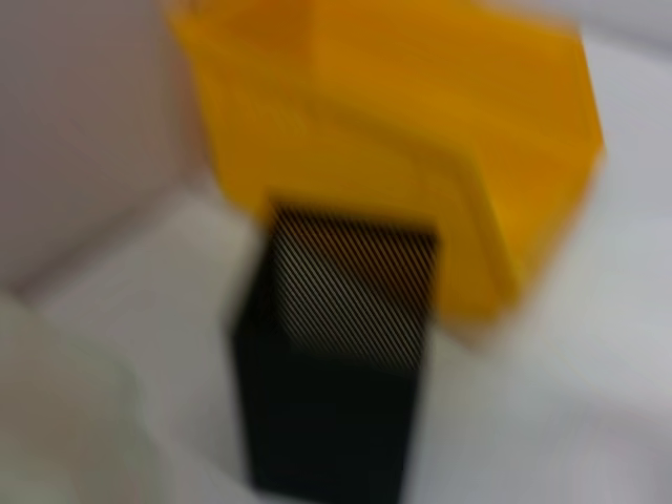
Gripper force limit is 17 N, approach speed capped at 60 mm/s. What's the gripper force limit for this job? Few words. 17 N
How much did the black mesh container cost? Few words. Can't tell from the photo.
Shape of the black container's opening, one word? Rectangular
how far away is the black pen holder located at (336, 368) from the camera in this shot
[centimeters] about 22.7cm
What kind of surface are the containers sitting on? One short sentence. They're on a plain, whitish surface.
